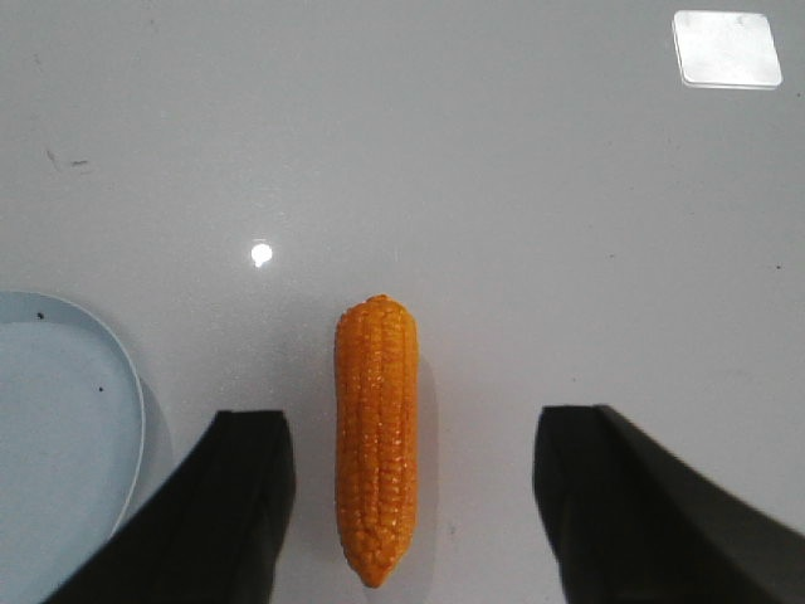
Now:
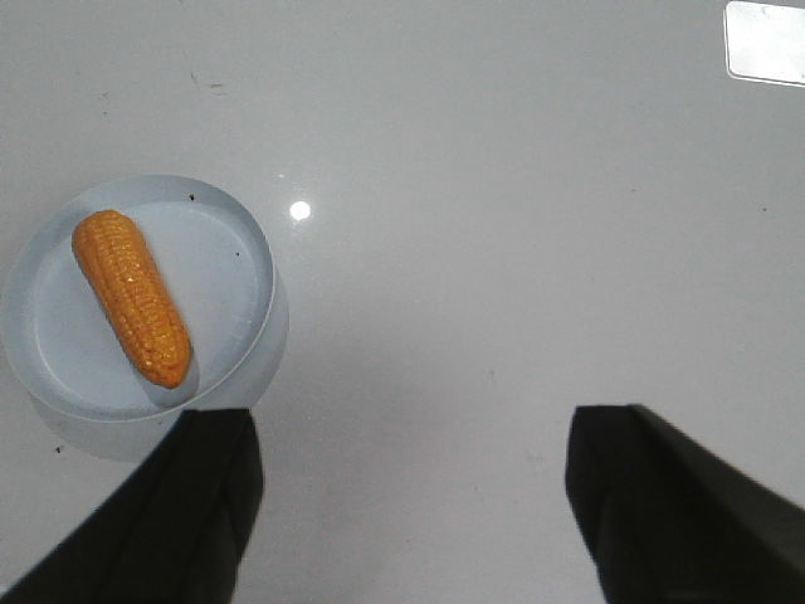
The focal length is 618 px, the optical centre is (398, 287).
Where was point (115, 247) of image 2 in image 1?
out of view
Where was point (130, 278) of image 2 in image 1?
out of view
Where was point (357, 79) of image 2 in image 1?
[259, 143]
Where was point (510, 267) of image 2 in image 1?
[464, 376]
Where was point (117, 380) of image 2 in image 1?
out of view
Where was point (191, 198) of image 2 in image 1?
[40, 317]
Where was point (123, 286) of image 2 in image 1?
out of view
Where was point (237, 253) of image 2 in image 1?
[100, 389]
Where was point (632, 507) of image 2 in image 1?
on the gripper
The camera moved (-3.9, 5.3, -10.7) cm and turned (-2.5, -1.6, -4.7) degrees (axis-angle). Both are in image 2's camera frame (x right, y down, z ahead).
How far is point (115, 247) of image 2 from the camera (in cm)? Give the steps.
Match in image 1: out of view, so can't triangulate
Depth by eye ~ 41.2 cm
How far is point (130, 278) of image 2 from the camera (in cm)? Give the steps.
Match in image 1: out of view, so can't triangulate
Depth by eye ~ 40.5 cm
